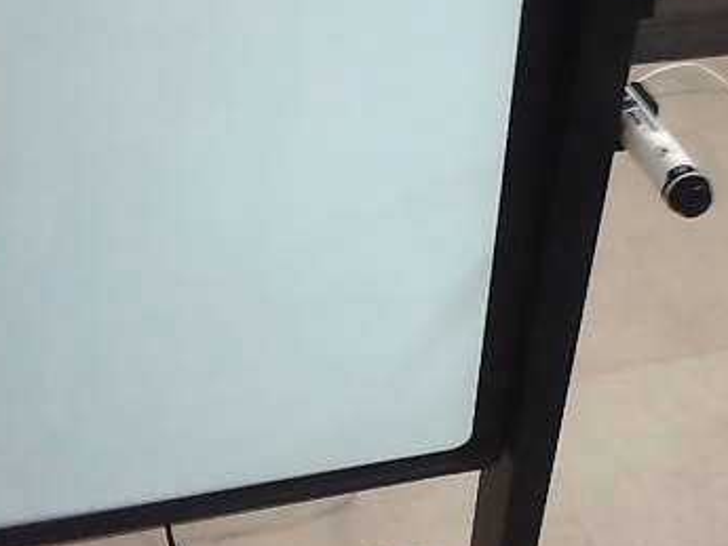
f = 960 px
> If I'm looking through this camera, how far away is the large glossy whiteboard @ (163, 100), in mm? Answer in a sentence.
Measured from the camera, the large glossy whiteboard @ (163, 100) is 304 millimetres away.
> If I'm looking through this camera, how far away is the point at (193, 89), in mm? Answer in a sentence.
Measured from the camera, the point at (193, 89) is 304 millimetres away.
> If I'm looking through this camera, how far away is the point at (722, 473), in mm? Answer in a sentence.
Measured from the camera, the point at (722, 473) is 1291 millimetres away.
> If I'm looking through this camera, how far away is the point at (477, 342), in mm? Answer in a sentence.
Measured from the camera, the point at (477, 342) is 399 millimetres away.
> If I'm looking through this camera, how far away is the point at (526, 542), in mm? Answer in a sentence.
Measured from the camera, the point at (526, 542) is 478 millimetres away.
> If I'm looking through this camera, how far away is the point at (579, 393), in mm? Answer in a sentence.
Measured from the camera, the point at (579, 393) is 1409 millimetres away.
